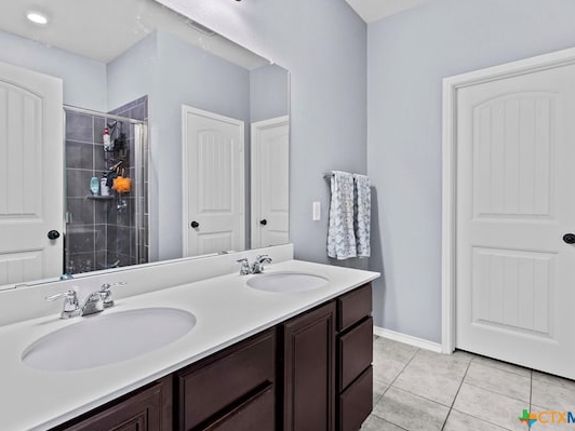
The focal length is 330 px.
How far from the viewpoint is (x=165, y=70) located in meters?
1.33

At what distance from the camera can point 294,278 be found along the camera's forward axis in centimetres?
168

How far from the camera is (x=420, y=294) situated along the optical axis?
2.60 metres

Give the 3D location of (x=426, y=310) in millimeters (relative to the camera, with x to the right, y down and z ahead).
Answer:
(1036, 713, 2581)

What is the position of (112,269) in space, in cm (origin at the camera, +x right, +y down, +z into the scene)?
(-63, 19, 114)

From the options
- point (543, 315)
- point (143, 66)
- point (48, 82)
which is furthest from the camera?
point (543, 315)

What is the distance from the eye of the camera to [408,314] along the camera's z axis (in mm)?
2672

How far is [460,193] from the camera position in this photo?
2462mm

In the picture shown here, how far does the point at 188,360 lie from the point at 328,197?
1707 mm

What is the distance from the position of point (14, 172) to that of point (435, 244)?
8.17 ft

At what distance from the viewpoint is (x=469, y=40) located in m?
2.36

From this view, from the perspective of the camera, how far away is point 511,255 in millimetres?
2313

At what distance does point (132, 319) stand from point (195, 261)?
0.43 m

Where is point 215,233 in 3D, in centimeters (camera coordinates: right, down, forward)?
(-35, 9, 158)

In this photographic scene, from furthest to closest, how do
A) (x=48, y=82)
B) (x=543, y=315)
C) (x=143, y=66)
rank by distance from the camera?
(x=543, y=315) → (x=143, y=66) → (x=48, y=82)

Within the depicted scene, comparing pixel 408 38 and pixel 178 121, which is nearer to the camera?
pixel 178 121

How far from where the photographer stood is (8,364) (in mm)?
673

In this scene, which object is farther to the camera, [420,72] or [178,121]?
[420,72]

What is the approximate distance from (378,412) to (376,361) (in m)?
0.60

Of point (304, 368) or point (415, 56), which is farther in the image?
point (415, 56)

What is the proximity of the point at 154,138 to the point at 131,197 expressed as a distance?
25 centimetres

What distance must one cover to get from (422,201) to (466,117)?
66 centimetres

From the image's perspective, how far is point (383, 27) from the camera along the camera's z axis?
8.89 ft
